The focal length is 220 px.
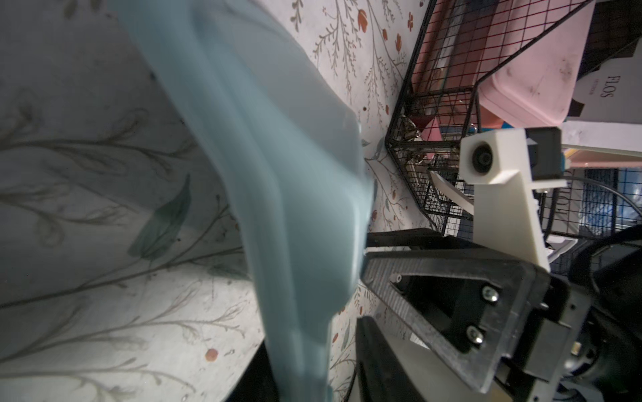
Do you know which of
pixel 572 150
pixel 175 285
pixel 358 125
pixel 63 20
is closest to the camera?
pixel 63 20

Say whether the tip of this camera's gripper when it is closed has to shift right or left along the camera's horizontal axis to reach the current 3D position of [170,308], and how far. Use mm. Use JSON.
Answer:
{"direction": "left", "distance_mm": 66}

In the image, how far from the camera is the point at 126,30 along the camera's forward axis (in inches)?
2.97

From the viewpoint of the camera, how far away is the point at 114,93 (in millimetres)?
75

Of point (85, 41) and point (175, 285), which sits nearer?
point (85, 41)

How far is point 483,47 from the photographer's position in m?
0.225

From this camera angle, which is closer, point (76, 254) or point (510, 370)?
point (76, 254)

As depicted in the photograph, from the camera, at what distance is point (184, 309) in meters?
0.103

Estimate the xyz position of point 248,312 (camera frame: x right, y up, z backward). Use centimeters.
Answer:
(-4.2, -6.1, -13.2)

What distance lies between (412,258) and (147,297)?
0.392ft

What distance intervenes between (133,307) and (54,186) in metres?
0.048

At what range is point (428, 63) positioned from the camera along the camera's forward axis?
0.843ft

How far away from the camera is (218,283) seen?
0.115 metres

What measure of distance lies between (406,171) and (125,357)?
11.23 inches

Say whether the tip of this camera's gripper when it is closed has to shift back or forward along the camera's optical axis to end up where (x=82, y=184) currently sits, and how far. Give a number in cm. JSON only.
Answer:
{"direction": "back", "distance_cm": 2.3}

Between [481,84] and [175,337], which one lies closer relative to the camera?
[175,337]

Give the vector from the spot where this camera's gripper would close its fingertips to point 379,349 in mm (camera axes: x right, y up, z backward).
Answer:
(19, 5, 22)

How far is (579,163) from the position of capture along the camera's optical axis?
0.263 meters

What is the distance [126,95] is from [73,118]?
16 mm

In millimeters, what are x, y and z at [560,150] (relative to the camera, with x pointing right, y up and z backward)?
(137, 27, -128)

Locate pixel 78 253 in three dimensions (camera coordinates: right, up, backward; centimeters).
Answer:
(-8.0, -1.6, -7.4)

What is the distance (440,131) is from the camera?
0.896ft

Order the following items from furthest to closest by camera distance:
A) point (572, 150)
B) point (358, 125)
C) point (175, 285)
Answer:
point (572, 150), point (358, 125), point (175, 285)

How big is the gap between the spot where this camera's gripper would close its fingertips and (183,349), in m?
0.067

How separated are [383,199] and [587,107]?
22.1 cm

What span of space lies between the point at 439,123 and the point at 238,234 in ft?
0.816

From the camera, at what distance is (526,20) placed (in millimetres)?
209
